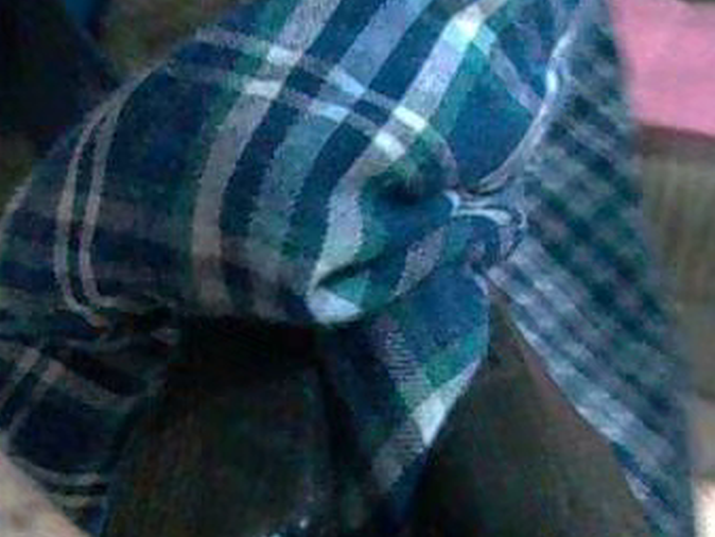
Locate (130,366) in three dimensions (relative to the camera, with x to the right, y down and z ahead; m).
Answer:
(-0.021, 0.009, 0.080)

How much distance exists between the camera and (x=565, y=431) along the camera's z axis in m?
0.07

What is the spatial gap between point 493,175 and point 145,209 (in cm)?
2.9

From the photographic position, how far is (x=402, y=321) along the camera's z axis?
6.6cm

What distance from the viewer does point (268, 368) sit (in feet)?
0.21

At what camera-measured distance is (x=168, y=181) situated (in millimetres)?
66

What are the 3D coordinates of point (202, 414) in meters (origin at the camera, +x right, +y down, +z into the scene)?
(-0.011, 0.010, 0.061)

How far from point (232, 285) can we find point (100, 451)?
0.03 metres

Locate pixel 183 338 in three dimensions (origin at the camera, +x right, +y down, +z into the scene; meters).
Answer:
(-0.014, 0.006, 0.069)

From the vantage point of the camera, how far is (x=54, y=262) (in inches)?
2.90

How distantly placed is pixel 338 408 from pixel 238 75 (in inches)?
1.07

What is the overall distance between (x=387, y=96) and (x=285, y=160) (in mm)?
10

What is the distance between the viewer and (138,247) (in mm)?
68

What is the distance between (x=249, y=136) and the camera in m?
0.06

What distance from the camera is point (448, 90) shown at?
70mm

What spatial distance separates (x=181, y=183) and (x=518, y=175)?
2.9 cm

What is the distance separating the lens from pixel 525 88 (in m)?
0.07

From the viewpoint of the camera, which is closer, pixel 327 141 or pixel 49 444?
pixel 327 141

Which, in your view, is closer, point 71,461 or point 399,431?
point 399,431
